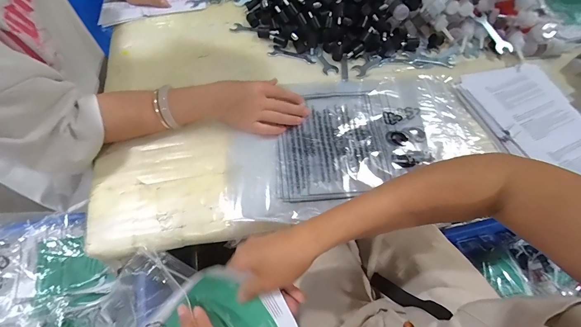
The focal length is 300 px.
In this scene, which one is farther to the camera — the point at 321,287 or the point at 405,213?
the point at 321,287

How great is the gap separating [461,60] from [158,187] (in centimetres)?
57.4

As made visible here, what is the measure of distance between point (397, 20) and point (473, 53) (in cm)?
15.7

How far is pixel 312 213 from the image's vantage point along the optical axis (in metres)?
0.42

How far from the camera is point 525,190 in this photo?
0.28 metres

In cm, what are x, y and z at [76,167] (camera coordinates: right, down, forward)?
(-30.1, 0.6, 41.7)

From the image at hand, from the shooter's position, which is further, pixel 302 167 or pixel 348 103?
pixel 348 103

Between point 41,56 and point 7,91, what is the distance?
15.1 cm

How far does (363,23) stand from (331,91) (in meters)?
0.15

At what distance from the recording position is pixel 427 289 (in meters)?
0.46

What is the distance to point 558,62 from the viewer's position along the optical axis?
597mm

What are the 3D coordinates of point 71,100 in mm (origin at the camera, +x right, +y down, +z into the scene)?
(-297, -85, 403)

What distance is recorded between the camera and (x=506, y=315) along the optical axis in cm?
25.1

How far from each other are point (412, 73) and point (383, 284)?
374 millimetres

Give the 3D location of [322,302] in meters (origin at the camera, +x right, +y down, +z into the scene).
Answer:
(0.049, 0.210, 0.447)

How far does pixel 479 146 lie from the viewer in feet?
1.52

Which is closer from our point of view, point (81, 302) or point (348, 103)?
point (348, 103)

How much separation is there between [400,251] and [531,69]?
1.326 feet

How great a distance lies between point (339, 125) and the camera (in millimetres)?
472

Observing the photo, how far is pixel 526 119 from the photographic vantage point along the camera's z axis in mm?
487

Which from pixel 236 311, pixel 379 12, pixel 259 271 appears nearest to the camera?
pixel 259 271

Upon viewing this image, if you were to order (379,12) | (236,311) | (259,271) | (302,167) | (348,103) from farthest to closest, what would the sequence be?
1. (379,12)
2. (348,103)
3. (302,167)
4. (236,311)
5. (259,271)

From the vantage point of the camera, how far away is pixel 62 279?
625 millimetres
